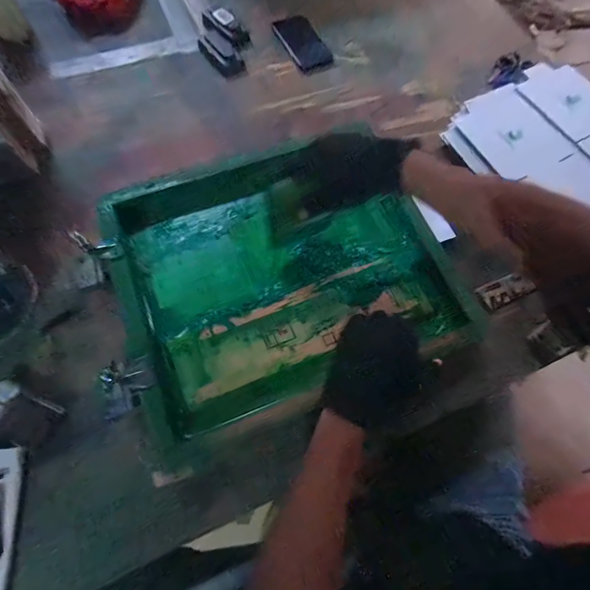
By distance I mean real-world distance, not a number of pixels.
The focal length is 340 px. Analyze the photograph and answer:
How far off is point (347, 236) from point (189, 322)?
10.41 inches

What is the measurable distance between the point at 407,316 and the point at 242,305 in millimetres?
237

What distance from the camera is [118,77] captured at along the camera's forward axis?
2.157 ft

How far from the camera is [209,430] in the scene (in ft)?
1.368

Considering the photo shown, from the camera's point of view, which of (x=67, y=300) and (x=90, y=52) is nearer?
(x=67, y=300)

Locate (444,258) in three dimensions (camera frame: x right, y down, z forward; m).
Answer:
(0.222, -0.053, 0.508)

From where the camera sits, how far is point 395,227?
0.524 meters

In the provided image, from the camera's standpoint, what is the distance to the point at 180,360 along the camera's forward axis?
1.458ft

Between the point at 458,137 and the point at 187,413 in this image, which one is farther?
the point at 458,137

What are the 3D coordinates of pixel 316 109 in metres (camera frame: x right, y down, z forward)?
(0.039, -0.345, 0.637)

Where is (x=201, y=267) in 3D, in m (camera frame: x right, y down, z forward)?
(-0.137, -0.040, 0.502)

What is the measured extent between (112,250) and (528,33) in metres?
2.229

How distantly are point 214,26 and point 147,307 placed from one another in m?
0.598

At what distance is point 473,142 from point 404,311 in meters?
0.316

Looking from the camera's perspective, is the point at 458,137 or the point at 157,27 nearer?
the point at 458,137

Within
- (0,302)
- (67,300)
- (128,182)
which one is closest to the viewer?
(0,302)

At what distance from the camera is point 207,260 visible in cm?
50.7

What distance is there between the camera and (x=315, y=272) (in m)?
0.507

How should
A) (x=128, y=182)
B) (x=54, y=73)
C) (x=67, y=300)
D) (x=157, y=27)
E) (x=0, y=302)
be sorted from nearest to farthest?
(x=0, y=302) → (x=67, y=300) → (x=128, y=182) → (x=54, y=73) → (x=157, y=27)

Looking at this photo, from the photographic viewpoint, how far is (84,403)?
435 millimetres

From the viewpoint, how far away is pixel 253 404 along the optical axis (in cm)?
42.6

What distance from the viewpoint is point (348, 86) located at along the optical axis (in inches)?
27.14

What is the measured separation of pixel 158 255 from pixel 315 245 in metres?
0.231
